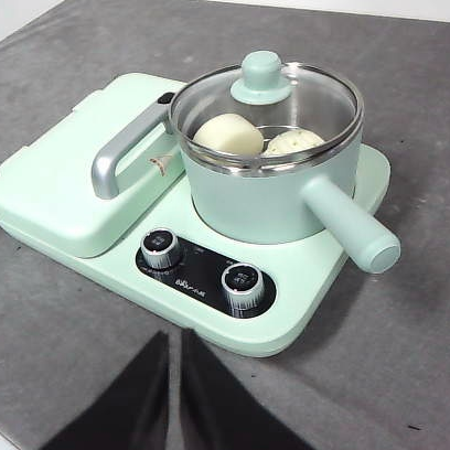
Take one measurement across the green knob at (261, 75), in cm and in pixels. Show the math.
Physical span ~ 4.3 cm
Edges: (261, 51), (261, 104)
Span in the image = 104 - 51 = 53 px
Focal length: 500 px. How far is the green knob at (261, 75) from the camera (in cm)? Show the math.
Distance = focal length * physical span / span in the image = 500 * 4.3 / 53 = 40.6 cm
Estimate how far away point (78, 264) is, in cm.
47.1
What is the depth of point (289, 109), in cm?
45.7
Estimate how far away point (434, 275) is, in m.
0.446
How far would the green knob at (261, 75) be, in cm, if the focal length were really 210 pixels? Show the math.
Distance = focal length * physical span / span in the image = 210 * 4.3 / 53 = 17.0 cm
